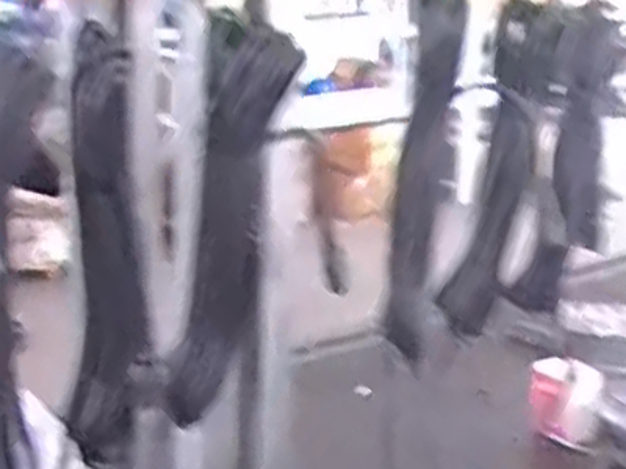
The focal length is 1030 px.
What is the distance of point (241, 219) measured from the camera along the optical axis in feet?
2.772

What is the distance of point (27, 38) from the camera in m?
0.641

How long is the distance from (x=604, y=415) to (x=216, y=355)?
78.7 cm

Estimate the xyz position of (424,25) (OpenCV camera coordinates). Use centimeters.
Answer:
(9.5, -17.8, 89.5)

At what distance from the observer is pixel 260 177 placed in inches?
33.07

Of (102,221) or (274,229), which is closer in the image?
(102,221)

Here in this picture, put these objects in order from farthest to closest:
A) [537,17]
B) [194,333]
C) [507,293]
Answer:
[507,293], [537,17], [194,333]

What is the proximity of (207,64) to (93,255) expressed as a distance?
6.68 inches

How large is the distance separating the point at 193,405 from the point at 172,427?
2.7 cm

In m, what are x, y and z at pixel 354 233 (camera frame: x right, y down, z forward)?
(0.037, -0.001, 0.928)

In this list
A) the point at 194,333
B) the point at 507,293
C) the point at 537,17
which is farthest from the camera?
the point at 507,293

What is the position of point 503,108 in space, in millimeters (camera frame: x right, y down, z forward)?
(177, -117, 977)

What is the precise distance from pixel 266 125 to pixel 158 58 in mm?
246

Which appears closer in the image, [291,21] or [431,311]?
[291,21]

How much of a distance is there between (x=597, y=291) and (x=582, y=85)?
1023 millimetres

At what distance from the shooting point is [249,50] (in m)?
0.787

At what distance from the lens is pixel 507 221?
1.035m

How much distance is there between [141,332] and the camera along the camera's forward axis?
2.626 ft

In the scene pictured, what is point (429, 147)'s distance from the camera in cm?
93.7

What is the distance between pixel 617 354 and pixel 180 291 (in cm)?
103.1

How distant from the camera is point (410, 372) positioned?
99.5cm

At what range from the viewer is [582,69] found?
1.010 m

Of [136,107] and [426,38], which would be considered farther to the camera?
[136,107]
